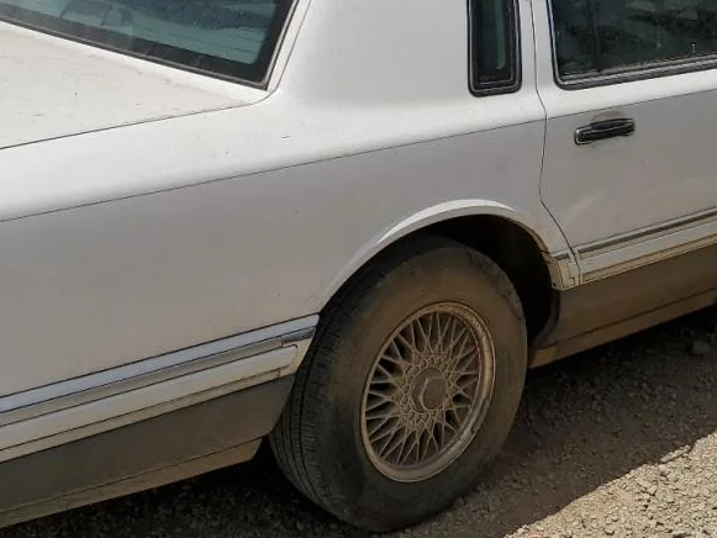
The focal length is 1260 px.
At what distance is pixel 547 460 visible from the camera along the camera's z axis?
12.7 ft

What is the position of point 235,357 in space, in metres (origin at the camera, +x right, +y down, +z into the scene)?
(-0.28, 0.20, 2.89)

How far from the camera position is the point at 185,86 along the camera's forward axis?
10.2ft

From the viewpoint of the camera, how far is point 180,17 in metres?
3.39

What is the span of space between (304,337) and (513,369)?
79 centimetres

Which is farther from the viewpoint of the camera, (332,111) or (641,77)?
(641,77)

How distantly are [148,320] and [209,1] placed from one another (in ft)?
3.46

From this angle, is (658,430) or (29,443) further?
(658,430)

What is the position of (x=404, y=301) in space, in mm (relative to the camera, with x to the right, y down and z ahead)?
(114, 80, 3179)

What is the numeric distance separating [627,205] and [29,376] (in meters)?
1.82

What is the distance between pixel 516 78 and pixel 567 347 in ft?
2.85

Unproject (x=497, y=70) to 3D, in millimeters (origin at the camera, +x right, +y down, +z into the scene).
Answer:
(371, -527, 3320)

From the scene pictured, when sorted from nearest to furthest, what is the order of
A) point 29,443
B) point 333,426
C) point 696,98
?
1. point 29,443
2. point 333,426
3. point 696,98

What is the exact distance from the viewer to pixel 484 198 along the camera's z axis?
10.7ft

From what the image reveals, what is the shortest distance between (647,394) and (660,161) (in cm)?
97

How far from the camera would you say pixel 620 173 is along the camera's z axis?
357cm

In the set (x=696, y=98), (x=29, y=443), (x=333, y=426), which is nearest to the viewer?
(x=29, y=443)

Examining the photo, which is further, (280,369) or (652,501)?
(652,501)

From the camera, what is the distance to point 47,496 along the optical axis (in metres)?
2.74

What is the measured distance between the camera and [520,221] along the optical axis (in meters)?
3.37

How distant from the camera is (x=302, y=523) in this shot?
3.52 meters

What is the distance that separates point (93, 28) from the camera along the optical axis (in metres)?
3.57

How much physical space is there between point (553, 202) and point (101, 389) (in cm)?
138
